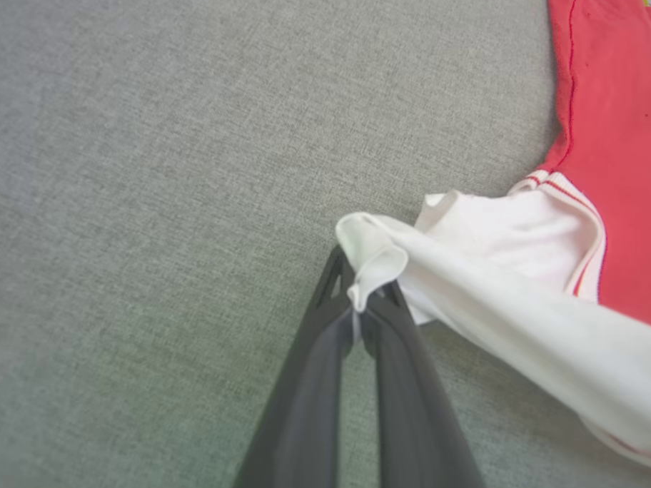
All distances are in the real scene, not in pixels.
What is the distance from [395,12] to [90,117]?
15.7 centimetres

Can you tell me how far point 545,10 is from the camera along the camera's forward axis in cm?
21.6

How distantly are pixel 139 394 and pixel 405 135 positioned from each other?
13.9 cm

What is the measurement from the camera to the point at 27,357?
10.7 cm

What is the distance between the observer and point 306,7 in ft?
0.56

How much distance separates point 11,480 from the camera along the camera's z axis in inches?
3.87

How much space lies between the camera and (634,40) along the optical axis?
0.22 m

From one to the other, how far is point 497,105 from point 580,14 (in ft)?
0.42

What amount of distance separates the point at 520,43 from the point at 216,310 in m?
0.22

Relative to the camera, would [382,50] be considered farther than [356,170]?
Yes

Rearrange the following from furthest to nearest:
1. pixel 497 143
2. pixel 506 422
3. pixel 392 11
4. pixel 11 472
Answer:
pixel 392 11 > pixel 497 143 > pixel 506 422 > pixel 11 472

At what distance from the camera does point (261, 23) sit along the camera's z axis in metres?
0.16

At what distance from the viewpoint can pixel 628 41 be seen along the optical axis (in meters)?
0.21

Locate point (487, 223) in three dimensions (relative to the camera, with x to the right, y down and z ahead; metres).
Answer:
(0.064, -0.008, 0.134)

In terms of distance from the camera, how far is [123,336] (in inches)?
4.51

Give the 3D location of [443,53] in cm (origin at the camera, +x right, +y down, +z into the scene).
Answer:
(6.2, -10.1, 17.5)

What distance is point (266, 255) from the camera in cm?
12.7

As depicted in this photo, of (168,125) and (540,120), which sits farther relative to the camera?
(540,120)

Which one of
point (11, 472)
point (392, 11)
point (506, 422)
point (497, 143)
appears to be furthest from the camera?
point (392, 11)

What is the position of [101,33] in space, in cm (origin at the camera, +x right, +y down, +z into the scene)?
(-9.5, -9.0, 14.5)

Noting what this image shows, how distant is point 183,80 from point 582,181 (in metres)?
0.19

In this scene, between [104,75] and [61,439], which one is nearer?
[61,439]

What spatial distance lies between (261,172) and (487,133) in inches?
4.27
